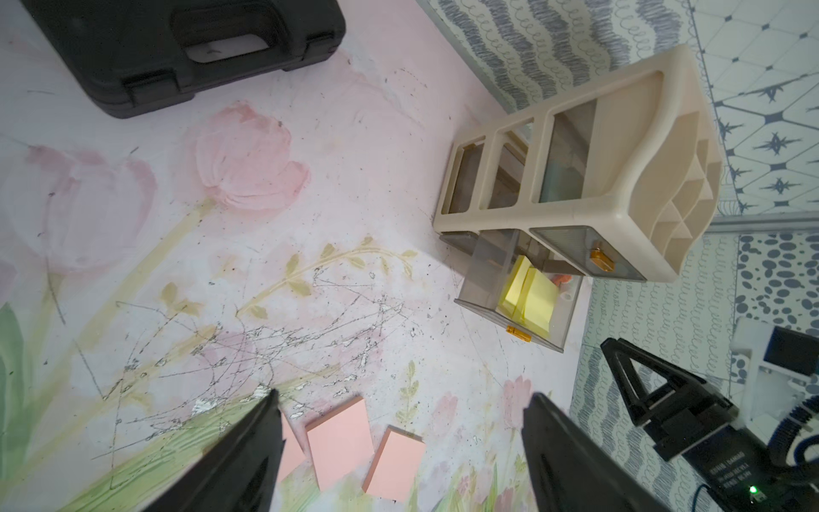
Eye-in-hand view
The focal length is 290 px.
Question: Tell me how much farther the gripper must advance to line up with the black case at (117, 41).
Answer: Approximately 182 millimetres

Question: What's the planar correction from the current tool axis to the black case at (117, 41)?
Answer: Left 203 millimetres, up 120 millimetres

